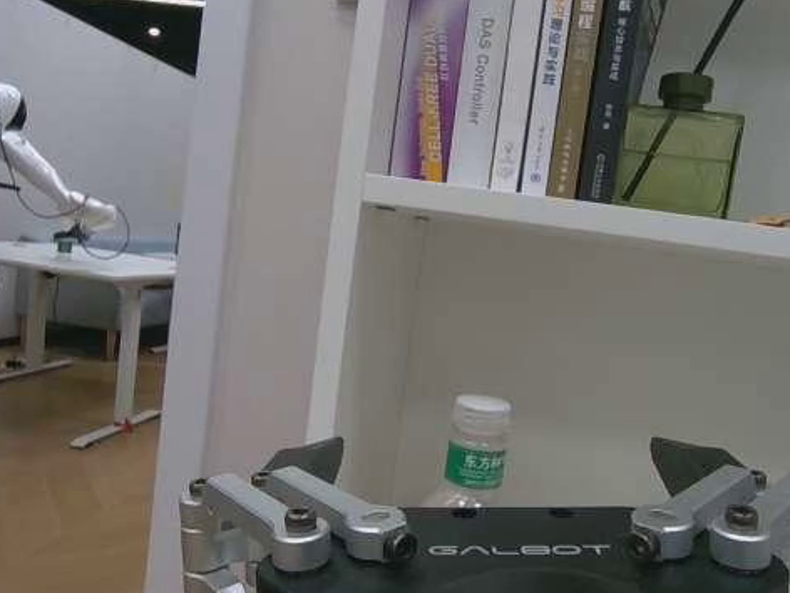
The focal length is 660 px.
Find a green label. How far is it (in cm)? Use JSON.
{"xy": [471, 466], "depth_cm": 44.1}
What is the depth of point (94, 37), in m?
4.168
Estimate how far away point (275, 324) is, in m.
0.693
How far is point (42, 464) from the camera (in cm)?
246.1
